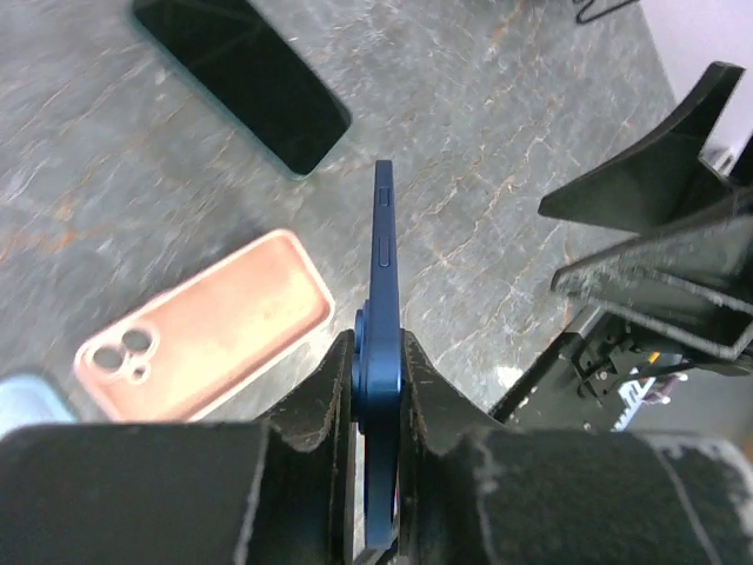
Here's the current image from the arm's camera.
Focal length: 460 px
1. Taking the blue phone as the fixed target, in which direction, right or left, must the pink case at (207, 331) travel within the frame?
right
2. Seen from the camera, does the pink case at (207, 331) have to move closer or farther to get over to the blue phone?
closer
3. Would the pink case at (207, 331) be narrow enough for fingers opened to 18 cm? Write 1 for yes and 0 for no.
1
